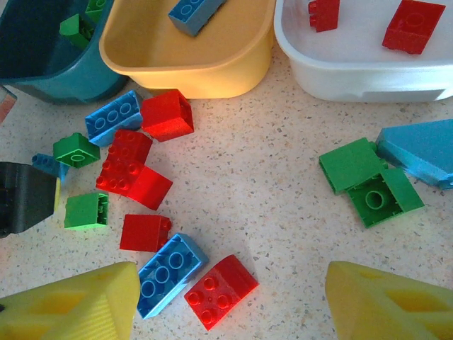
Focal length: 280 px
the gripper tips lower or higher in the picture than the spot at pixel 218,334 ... Higher
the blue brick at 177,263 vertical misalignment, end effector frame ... Down 93 mm
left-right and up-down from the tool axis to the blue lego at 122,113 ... Left 110 mm, up 2 mm
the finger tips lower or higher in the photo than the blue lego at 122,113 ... Lower
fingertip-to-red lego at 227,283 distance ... 121 mm
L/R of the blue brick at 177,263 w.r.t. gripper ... Left
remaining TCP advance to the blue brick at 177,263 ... 100 mm
